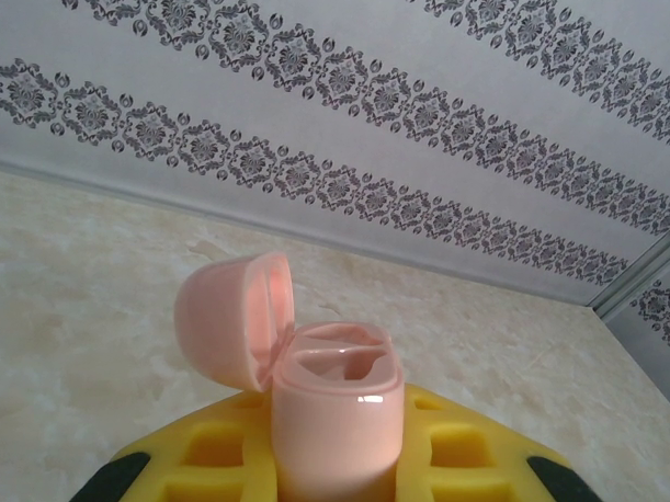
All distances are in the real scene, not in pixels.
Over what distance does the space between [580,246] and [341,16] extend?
0.579 m

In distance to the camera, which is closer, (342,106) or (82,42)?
(82,42)

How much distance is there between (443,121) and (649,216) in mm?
465

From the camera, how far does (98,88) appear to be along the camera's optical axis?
0.442m

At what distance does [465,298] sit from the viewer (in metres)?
0.652

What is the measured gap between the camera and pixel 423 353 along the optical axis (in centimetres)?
51.2

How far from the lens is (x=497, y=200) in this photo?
651 mm

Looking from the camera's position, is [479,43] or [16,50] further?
[479,43]

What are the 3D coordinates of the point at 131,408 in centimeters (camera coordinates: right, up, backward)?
(-15.2, -11.7, -31.8)

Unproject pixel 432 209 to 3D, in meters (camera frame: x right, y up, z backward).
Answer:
(0.144, 0.061, -0.637)

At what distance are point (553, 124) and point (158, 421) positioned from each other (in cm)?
58.3

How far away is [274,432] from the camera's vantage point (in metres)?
0.063

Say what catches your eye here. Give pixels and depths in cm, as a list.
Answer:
- open charging case (336, 386): 5.9 cm

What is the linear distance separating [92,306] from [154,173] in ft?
0.664

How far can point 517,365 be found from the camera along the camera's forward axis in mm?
579

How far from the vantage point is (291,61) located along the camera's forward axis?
46.3cm

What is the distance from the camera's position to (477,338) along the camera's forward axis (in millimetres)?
586

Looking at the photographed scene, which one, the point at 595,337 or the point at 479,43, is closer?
the point at 479,43
